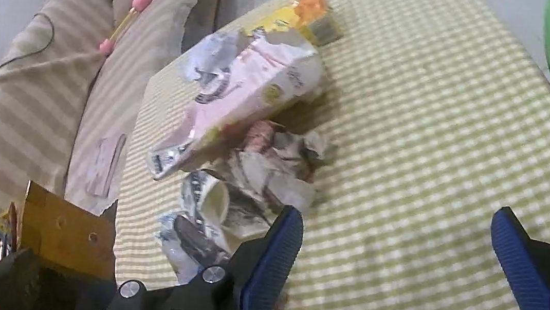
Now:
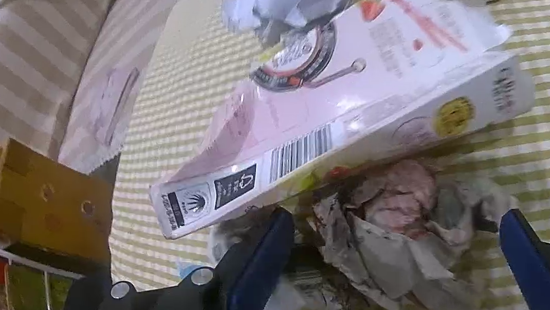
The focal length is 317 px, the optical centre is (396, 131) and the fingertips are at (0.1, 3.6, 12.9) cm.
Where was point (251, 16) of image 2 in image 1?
[195, 72]
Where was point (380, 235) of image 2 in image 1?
[247, 155]
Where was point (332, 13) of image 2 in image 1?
[232, 63]
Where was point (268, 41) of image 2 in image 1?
[205, 84]
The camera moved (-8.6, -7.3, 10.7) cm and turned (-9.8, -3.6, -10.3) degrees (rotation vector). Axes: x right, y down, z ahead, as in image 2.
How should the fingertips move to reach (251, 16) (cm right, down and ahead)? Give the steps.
Match in image 1: (195, 72)
Lens distortion: too large to triangulate
Estimated depth ≈ 14.7 cm
Right of the camera ≈ -7.6 cm
Down from the camera ≈ -6.1 cm
Offset = (right, down, depth) − fingertips = (-7.6, -6.1, 14.7) − (0.1, 3.6, 12.9) = (-7.7, -9.7, 1.8) cm
Is that point where the fingertips would close? no
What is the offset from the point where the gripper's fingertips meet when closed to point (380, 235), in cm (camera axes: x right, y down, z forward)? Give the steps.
Match in image 1: (247, 155)
Lens distortion: large, but it mostly cancels out here
With the camera's turn undone = (247, 155) rotated by (9.8, 3.6, 10.3) degrees = (272, 76)
Parallax in y = 76 − 235 = -159 px
Pixels from centre = 76 − 131 = -55 px
Depth = (focal length × move down − pixels from centre × move ahead) ÷ parallax = (317 × (-7.3) − (-55) × 10.7) ÷ (-159) = (-2314.1 − (-588.5)) ÷ (-159) = -1725.6 ÷ (-159) = 10.9 cm
Right of the camera ≈ -0.6 cm
Down from the camera ≈ 3.7 cm
Offset = (right, down, depth) − fingertips = (-0.6, 3.7, 10.9) − (0.1, 3.6, 12.9) = (-0.7, 0.1, -2.0) cm
Is that point where the fingertips would close? yes
